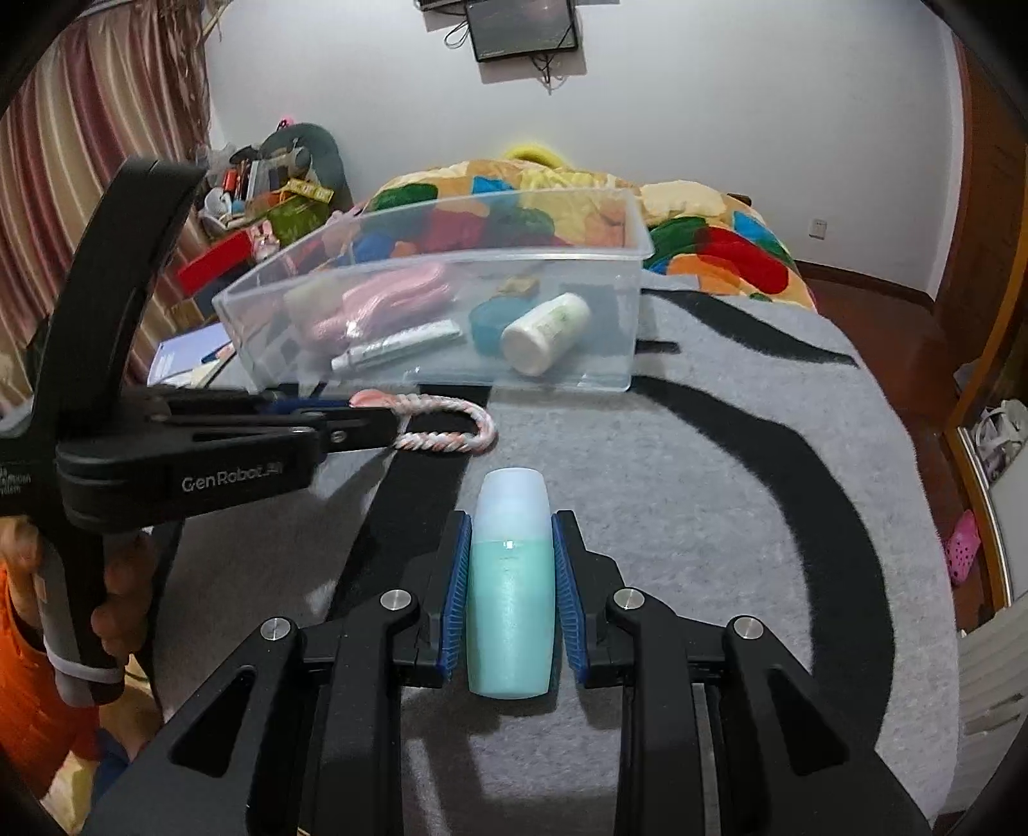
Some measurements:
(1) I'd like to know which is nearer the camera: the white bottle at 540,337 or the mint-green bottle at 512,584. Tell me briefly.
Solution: The mint-green bottle, by the look of it.
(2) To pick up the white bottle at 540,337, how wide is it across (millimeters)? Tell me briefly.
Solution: About 25 mm across.
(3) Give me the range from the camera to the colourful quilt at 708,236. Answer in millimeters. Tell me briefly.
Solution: The camera is 527 mm from the colourful quilt.
